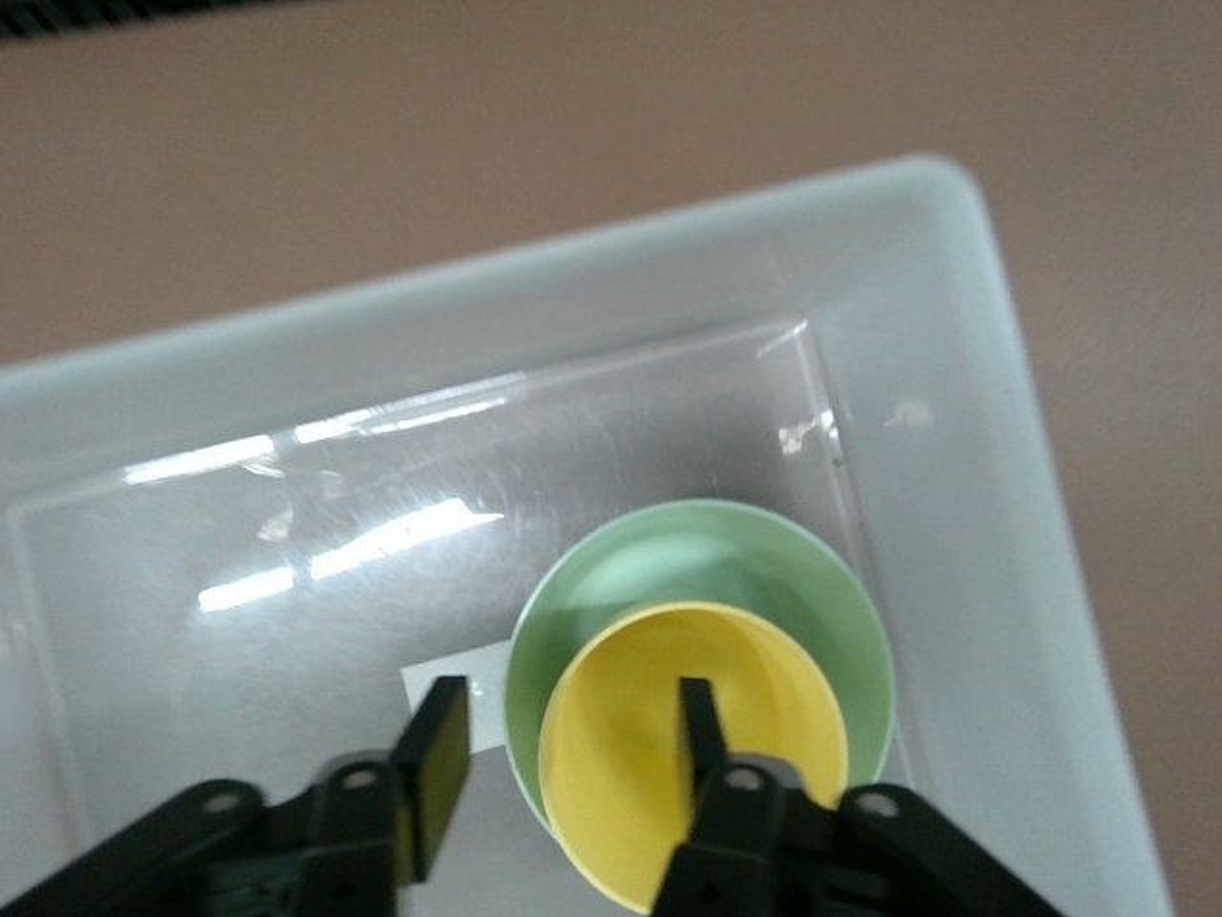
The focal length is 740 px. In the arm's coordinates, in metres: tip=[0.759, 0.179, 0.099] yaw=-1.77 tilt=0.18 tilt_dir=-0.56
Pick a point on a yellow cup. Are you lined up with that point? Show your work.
Yellow cup: pixel (627, 746)
Where the gripper would land: (571, 697)
Gap right in the picture ≈ 0.017 m
Gap up in the picture ≈ -0.021 m
Picture right, in the arm's axes = (cos(yaw), sin(yaw)) = (cos(-1.77), sin(-1.77)) = (-0.198, -0.980)
Picture up, in the arm's axes = (-sin(yaw), cos(yaw)) = (0.980, -0.198)
Move = gap right · picture right + gap up · picture up = 0.017 · (-0.198, -0.980) + (-0.021) · (0.980, -0.198) = (-0.024, -0.013) m
Target = tip + move = (0.759, 0.179) + (-0.024, -0.013) = (0.735, 0.166) m
Length of the move = √((-0.024)² + (-0.013)²) = 0.027 m
Lined up (within 0.02 m)? 0.027 ≥ 0.02, so no
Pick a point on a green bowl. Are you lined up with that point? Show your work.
Green bowl: pixel (703, 554)
Where the gripper would land: (571, 697)
Gap right in the picture ≈ 0.048 m
Gap up in the picture ≈ 0.037 m
Picture right, in the arm's axes = (cos(yaw), sin(yaw)) = (cos(-1.77), sin(-1.77)) = (-0.198, -0.980)
Picture up, in the arm's axes = (-sin(yaw), cos(yaw)) = (0.980, -0.198)
Move = gap right · picture right + gap up · picture up = 0.048 · (-0.198, -0.980) + 0.037 · (0.980, -0.198) = (0.027, -0.054) m
Target = tip + move = (0.759, 0.179) + (0.027, -0.054) = (0.786, 0.125) m
Length of the move = √(0.027² + (-0.054)²) = 0.060 m
Lined up (within 0.02 m)? 0.060 ≥ 0.02, so no
